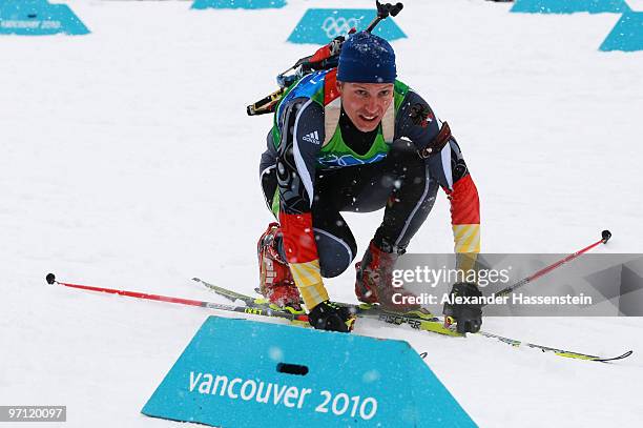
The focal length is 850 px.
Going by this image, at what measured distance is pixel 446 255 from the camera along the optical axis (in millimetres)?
5648

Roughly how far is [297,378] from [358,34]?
168 cm

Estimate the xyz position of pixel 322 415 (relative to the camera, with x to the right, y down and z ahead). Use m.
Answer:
(0.00, 0.73, 3.08)

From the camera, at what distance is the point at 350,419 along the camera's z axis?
3.04m

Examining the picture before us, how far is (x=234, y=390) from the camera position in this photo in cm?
322

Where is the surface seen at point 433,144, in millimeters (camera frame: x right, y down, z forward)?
(547, -339, 4156)

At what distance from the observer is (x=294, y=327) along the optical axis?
10.8 feet

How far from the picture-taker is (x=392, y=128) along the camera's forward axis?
13.6 feet

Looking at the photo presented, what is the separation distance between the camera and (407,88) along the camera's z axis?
13.6ft

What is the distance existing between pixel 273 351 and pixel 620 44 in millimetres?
10146

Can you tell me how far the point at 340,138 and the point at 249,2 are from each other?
14.5m

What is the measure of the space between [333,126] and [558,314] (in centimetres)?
164

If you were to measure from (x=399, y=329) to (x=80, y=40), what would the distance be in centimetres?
1259

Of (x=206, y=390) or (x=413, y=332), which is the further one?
(x=413, y=332)

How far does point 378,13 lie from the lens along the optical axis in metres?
4.41

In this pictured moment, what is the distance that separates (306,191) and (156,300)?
130cm

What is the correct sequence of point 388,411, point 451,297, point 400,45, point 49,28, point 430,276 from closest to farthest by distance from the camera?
point 388,411, point 451,297, point 430,276, point 400,45, point 49,28

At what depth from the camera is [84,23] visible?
56.7ft

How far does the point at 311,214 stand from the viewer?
4242mm

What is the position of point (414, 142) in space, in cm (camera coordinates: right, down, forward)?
(46, -36, 425)

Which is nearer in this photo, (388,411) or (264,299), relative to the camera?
(388,411)

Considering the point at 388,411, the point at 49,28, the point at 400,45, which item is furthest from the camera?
the point at 49,28

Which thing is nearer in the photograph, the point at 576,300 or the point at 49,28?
the point at 576,300
